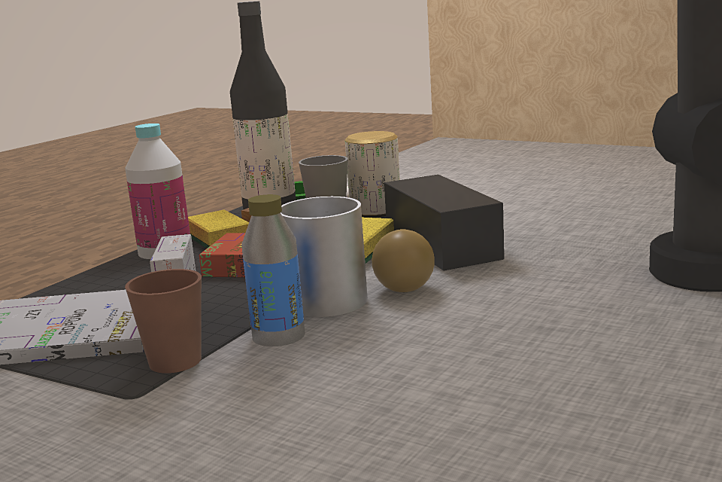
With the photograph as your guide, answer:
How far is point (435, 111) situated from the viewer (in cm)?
174.2

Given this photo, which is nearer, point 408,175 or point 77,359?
point 77,359

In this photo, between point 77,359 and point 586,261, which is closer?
point 77,359

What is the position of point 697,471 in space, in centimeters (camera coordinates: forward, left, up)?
(55.2, -22.0, -15.0)

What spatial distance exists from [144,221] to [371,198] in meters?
0.311

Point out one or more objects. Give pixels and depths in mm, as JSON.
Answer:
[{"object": "sponge", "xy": [215, 227], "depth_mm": 1089}]

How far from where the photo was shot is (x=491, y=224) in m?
0.957

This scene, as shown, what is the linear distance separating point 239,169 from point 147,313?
477mm

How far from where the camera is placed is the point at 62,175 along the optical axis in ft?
15.715

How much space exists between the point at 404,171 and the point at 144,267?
0.569 metres

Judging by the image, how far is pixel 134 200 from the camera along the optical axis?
1053 mm

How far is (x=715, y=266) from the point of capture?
32.79 inches

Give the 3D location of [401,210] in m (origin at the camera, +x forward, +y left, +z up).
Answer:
(1.046, -0.050, 0.038)

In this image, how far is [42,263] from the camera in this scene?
10.437 feet

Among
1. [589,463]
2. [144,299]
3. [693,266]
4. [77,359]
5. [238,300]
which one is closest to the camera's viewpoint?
[589,463]

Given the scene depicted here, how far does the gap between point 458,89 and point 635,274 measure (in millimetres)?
867

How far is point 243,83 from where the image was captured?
1124mm

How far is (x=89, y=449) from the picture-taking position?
63.2 centimetres
